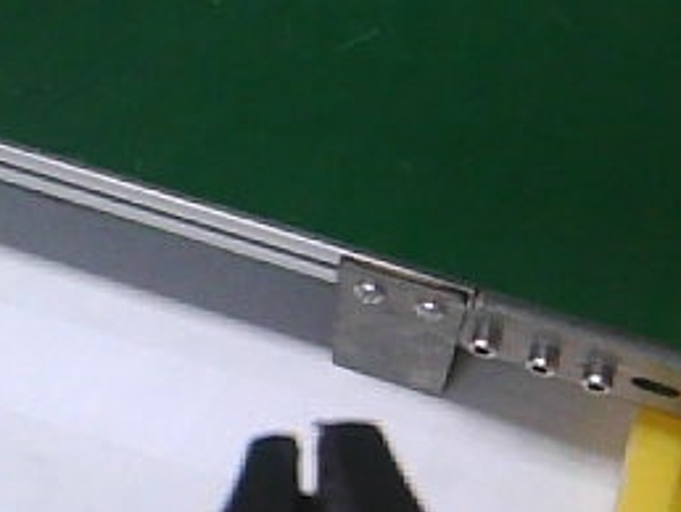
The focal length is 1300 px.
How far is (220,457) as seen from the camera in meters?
0.37

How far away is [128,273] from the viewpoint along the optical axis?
1.298 feet

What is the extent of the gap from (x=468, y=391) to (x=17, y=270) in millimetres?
141

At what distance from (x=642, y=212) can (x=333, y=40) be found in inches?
3.66

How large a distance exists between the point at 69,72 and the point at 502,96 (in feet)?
0.38

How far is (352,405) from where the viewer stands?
382 mm

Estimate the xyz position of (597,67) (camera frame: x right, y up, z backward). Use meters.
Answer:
(0.069, 0.051, -0.350)

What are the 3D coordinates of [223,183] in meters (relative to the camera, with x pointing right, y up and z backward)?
(-0.030, 0.018, -0.329)

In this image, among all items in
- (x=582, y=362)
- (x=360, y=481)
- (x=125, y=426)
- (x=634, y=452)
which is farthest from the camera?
(x=125, y=426)

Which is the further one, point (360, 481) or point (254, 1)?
point (254, 1)

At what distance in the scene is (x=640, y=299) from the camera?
321 mm

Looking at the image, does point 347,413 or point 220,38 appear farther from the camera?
point 347,413

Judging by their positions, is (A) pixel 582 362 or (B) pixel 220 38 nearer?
(A) pixel 582 362

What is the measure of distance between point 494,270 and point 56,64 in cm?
12.7

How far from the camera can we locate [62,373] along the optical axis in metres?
0.38

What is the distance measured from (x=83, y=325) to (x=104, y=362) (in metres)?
0.01

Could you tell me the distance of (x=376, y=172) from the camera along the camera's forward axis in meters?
0.33

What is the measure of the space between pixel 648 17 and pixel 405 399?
5.07 inches

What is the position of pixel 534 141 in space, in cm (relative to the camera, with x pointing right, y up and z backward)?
(5.1, 3.0, -33.9)

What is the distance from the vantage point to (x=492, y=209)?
1.083 feet

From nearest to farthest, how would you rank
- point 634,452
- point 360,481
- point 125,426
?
point 360,481 → point 634,452 → point 125,426

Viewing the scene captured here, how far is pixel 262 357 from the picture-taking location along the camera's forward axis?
0.39 metres

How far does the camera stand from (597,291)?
1.056ft
